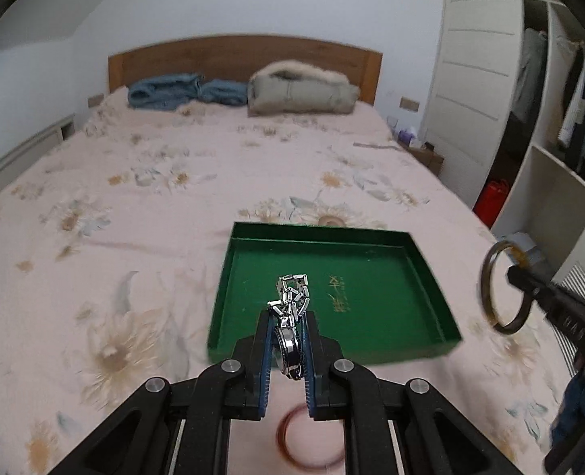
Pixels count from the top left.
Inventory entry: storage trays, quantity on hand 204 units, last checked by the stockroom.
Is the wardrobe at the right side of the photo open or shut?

The wardrobe is open.

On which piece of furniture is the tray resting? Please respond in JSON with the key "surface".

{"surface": "bed"}

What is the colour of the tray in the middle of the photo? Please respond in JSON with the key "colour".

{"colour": "green"}

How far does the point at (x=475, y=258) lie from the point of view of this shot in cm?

41.9

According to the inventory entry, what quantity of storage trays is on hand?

204 units

